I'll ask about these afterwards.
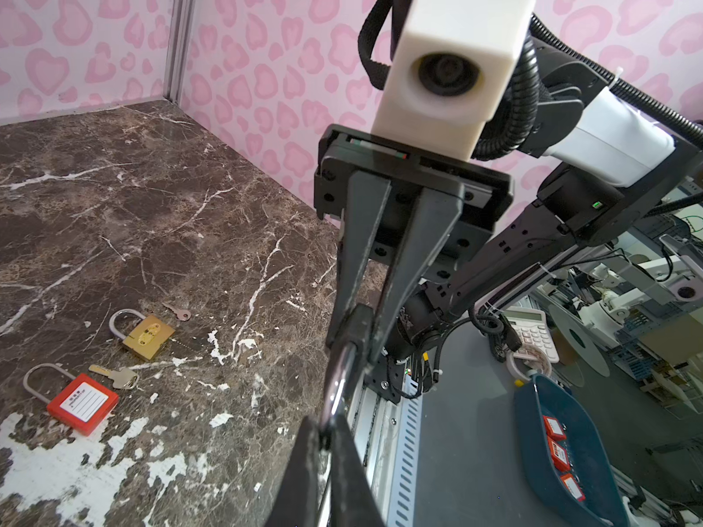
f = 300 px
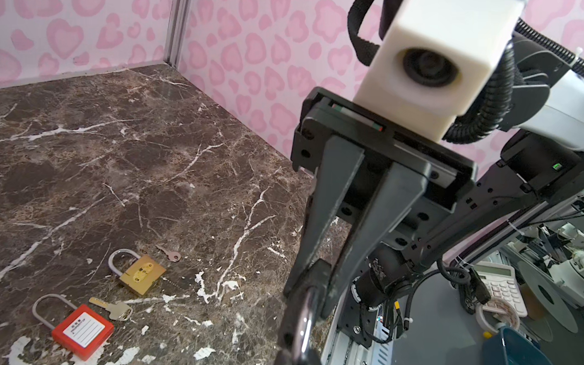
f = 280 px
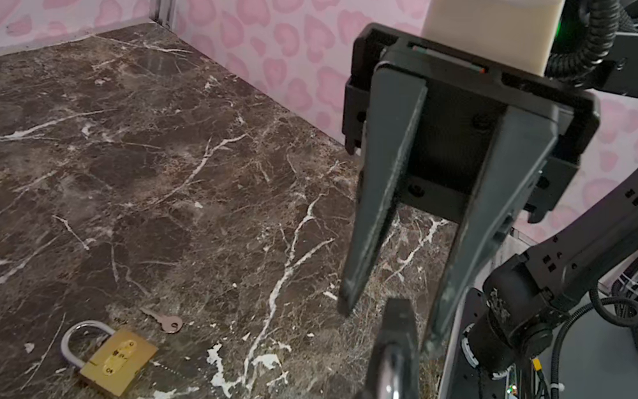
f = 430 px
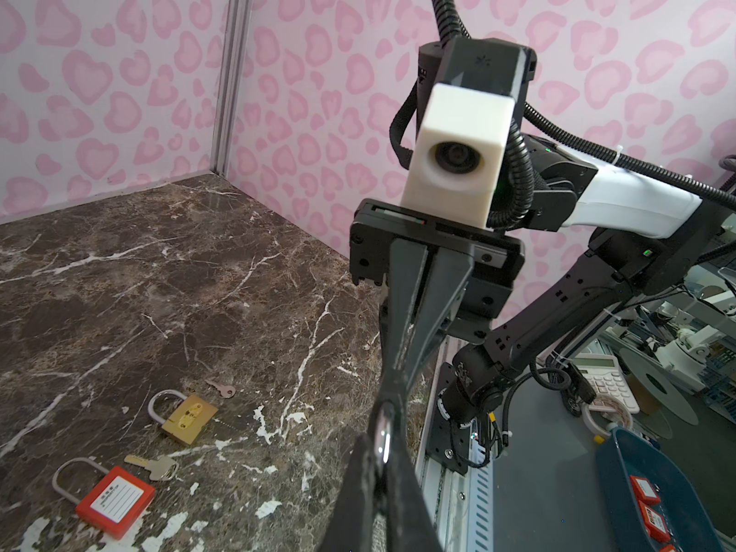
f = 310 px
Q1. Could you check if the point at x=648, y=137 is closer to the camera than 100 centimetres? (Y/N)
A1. Y.

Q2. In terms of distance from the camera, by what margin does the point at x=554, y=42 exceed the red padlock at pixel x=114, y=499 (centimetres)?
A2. 25.3 centimetres.

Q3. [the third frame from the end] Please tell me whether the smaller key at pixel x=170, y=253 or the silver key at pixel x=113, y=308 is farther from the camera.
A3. The smaller key.

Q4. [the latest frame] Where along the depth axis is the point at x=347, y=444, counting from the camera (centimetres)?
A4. 44.3 centimetres.

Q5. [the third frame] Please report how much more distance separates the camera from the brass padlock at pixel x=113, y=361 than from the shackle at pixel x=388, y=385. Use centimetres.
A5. 31.6 centimetres.

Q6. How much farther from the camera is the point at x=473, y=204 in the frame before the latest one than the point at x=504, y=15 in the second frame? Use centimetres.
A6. 5.5 centimetres.

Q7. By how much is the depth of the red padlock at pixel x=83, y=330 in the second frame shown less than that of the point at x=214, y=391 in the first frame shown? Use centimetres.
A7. 6.0 centimetres.

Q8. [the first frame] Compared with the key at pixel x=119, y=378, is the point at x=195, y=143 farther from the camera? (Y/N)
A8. Y.

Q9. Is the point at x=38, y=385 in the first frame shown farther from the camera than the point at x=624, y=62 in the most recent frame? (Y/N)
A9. N.

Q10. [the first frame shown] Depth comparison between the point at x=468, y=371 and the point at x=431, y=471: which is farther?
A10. The point at x=468, y=371.

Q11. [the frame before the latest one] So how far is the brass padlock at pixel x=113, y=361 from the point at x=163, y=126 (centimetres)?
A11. 34.1 centimetres.

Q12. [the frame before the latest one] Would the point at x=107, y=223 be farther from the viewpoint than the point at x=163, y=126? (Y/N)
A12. N.

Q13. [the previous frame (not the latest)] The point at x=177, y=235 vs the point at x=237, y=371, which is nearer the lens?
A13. The point at x=237, y=371.

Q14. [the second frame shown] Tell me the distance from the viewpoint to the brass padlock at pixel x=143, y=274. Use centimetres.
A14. 38.5 centimetres.

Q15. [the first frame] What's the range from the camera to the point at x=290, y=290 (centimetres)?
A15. 54.5 centimetres.

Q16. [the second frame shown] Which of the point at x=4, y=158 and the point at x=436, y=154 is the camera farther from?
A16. The point at x=4, y=158.

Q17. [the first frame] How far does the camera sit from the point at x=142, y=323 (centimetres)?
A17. 35.2 centimetres.

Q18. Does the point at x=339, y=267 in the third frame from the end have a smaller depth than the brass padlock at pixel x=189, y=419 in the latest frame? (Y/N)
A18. Y.

